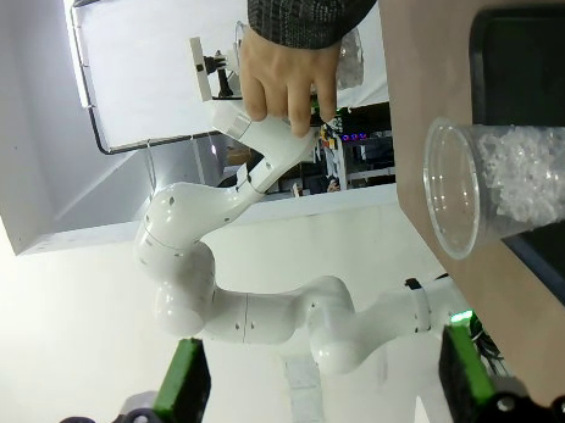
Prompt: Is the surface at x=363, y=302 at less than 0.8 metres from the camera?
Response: no

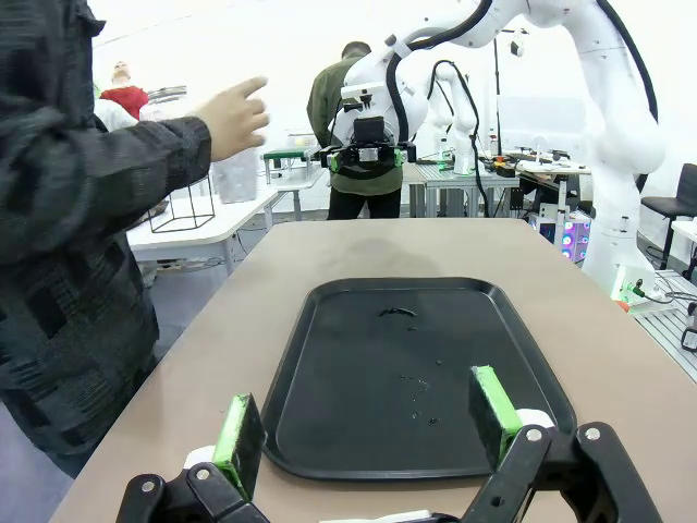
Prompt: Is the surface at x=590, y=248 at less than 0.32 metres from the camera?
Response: no

